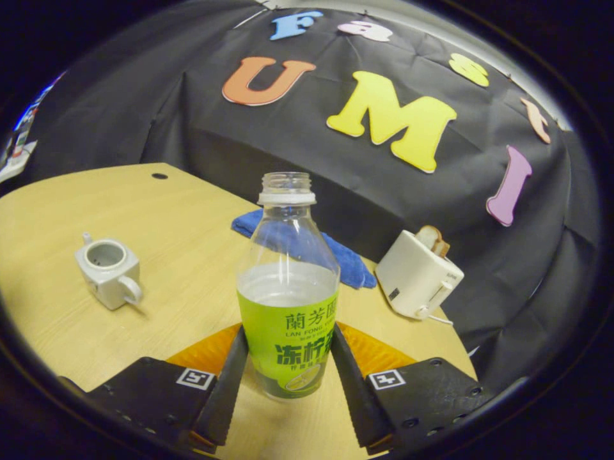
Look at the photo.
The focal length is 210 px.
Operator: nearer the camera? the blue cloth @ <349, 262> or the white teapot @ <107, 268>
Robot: The white teapot is closest.
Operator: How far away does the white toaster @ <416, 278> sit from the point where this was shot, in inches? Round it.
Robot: Maybe 16in.
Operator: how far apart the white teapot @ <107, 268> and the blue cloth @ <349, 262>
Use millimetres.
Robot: Straight line: 476mm.
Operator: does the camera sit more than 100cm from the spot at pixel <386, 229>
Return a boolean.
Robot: False
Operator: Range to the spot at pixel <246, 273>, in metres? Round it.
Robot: 0.11m or so.
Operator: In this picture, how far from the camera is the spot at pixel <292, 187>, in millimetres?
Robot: 115mm.
